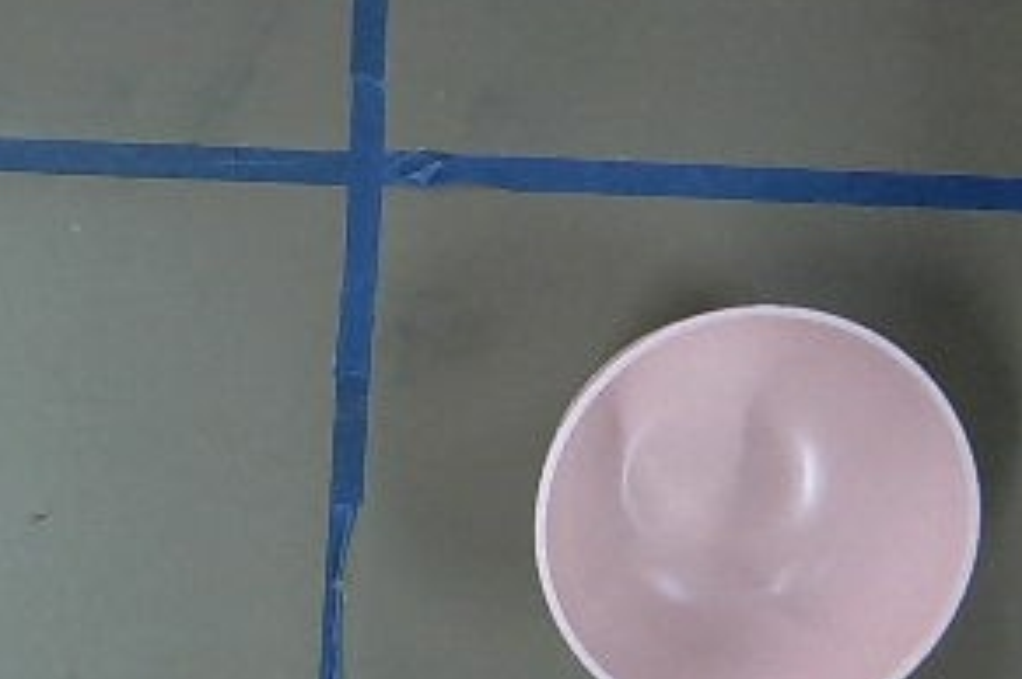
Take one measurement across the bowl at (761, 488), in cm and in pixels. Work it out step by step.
True size ≈ 12.1 cm
Edges: (537, 521), (978, 521)
Size in the image = 978 − 537 = 441 px
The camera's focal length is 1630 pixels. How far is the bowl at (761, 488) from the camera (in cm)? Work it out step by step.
Distance from the camera = focal length × true size / size in the image = 1630 × 12.1 / 441 = 44.7 cm
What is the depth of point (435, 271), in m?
0.483
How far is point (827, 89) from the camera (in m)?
0.476
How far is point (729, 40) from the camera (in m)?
0.473
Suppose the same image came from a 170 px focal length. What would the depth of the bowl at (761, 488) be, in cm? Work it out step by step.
Distance from the camera = focal length × true size / size in the image = 170 × 12.1 / 441 = 4.7 cm
